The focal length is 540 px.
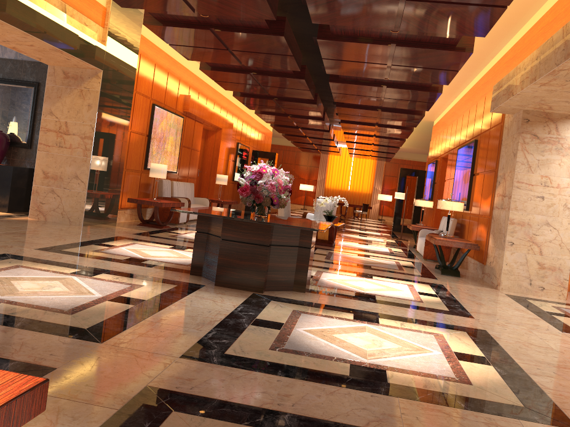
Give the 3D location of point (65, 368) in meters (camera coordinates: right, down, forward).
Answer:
(-1.17, 0.82, 2.94)

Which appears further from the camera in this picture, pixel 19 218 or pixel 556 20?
pixel 19 218

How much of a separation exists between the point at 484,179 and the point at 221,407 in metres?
8.36

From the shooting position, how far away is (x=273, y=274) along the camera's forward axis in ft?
19.1

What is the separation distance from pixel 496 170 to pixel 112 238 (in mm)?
6384

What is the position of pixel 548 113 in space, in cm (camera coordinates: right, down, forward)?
(391, -149, 807)

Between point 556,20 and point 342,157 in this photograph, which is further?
point 342,157

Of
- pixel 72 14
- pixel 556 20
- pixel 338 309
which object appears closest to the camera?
pixel 338 309

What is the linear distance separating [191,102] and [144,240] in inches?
243

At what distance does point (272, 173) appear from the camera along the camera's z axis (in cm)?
624

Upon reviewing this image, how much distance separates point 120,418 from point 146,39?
998cm

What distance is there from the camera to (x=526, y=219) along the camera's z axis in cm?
816

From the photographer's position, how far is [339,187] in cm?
3293

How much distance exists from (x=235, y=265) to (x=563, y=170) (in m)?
5.33

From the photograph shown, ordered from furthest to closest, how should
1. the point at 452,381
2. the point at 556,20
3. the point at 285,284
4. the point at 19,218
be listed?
the point at 19,218 > the point at 556,20 > the point at 285,284 > the point at 452,381

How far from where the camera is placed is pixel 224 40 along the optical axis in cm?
841

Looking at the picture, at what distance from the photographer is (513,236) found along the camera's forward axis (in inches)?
323

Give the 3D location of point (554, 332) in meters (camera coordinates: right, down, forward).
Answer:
(2.74, 1.21, 5.63)

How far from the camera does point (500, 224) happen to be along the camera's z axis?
28.4 feet

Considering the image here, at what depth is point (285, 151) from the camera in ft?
110

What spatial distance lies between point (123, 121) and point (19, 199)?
7.98 feet

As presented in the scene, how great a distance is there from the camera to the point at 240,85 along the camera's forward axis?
12160 mm

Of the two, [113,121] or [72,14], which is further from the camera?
[113,121]
